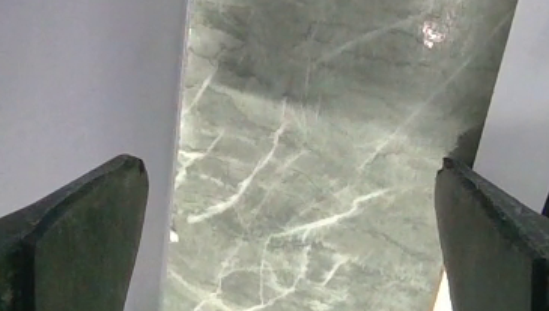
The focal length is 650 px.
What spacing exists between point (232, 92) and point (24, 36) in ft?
0.170

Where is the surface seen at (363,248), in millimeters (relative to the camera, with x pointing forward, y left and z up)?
(177, -24, -25)

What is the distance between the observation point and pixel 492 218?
10.5 centimetres

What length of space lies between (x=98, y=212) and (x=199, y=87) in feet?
0.202

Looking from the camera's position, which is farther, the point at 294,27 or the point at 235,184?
the point at 235,184

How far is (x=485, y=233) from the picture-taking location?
108mm

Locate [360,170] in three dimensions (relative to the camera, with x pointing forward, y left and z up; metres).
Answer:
(0.163, -0.022, -0.003)

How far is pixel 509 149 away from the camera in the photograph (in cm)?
13.7

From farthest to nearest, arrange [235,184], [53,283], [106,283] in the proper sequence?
1. [235,184]
2. [106,283]
3. [53,283]

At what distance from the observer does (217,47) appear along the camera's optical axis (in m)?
0.165

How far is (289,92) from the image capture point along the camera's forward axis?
161mm

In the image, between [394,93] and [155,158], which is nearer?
[394,93]

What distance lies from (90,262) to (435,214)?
0.082 m

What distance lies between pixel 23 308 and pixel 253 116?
0.290 ft

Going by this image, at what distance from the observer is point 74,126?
190 millimetres

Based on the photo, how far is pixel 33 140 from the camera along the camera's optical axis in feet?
0.581

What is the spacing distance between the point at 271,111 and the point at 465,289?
6.8cm

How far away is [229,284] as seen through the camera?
214 mm

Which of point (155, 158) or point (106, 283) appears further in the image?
point (155, 158)

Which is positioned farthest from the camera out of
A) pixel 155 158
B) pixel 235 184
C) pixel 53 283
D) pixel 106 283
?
pixel 155 158

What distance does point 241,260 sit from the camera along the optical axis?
205 mm

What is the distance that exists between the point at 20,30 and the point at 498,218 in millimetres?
113

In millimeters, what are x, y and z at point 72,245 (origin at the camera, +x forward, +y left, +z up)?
(110, 33, -14)
